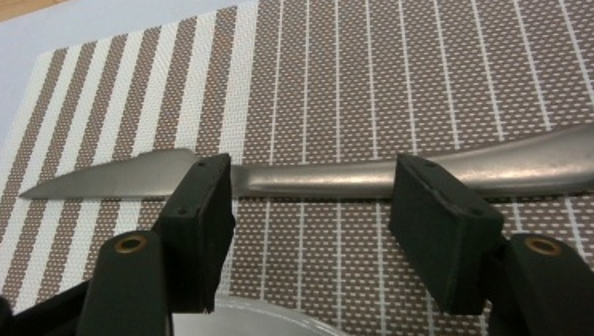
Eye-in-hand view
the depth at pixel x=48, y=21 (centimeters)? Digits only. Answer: 22.3
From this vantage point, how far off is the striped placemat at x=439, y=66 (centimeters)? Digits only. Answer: 12.6
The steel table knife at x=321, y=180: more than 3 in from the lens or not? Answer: yep
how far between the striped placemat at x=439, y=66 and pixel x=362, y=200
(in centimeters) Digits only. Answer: 5.7
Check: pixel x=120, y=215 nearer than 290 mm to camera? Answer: yep
